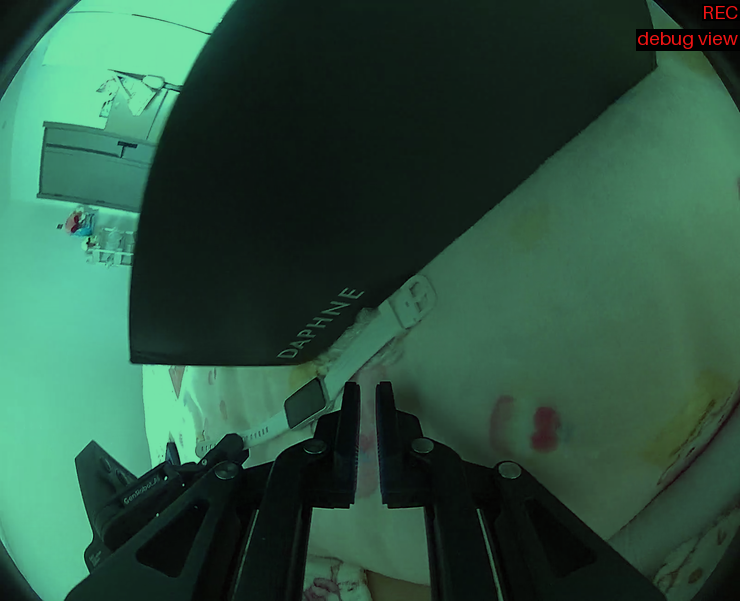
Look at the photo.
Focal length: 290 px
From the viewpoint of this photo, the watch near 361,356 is 13.6 cm away.
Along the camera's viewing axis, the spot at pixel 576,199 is 7.0 cm out.
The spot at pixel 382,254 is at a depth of 10.1 cm.
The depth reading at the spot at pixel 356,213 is 8.0 cm.
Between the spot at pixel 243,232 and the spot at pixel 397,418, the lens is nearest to the spot at pixel 243,232.
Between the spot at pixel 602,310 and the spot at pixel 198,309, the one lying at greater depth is the spot at pixel 198,309.
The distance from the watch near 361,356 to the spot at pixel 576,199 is 11.4 cm.
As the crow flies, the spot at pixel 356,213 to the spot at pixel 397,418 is 6.8 cm.
